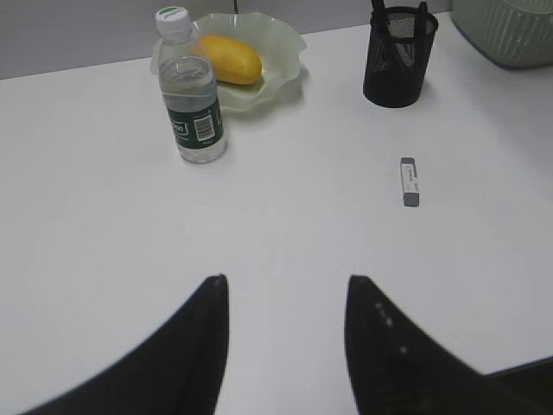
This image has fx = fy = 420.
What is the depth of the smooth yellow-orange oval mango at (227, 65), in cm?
58.4
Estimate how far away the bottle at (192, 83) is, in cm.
42.8
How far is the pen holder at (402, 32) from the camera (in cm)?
51.8
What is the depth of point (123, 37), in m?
0.645
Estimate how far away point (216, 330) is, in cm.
10.1
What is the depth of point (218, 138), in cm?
48.2
